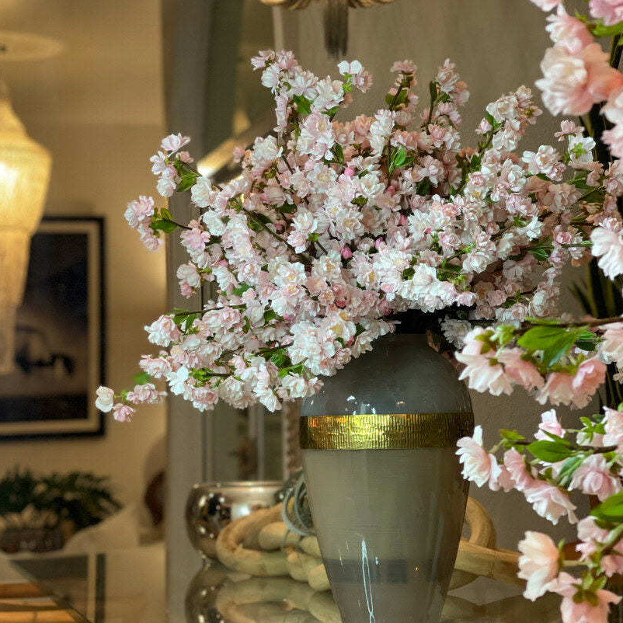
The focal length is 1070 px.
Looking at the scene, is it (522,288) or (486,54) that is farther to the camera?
(486,54)

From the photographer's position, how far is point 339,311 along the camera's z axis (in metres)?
1.08

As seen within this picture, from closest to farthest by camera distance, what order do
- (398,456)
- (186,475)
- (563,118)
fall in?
1. (398,456)
2. (563,118)
3. (186,475)

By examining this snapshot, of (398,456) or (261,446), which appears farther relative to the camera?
(261,446)

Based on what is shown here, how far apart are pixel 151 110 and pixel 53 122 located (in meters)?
0.57

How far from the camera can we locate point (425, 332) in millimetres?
1213

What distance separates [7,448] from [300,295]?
4.94 metres

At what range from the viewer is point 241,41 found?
427 centimetres

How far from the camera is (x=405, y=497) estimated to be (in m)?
1.13

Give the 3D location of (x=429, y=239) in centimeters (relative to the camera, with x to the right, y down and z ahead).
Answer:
(12, -7, 110)

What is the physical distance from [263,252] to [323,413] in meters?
0.19

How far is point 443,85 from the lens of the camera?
123 cm

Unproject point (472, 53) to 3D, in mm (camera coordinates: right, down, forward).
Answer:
(281, -449, 1862)

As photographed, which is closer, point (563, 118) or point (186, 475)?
point (563, 118)

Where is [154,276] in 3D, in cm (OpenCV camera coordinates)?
(-90, -20, 617)

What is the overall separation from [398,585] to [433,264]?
35 cm

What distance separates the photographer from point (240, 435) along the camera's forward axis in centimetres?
429

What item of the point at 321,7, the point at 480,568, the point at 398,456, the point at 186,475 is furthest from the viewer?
the point at 186,475

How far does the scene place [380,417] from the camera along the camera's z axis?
1.14m

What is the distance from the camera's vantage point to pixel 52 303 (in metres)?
5.93

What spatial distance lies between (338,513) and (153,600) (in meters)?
0.49

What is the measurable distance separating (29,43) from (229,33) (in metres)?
1.64

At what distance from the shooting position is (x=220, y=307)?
118 centimetres
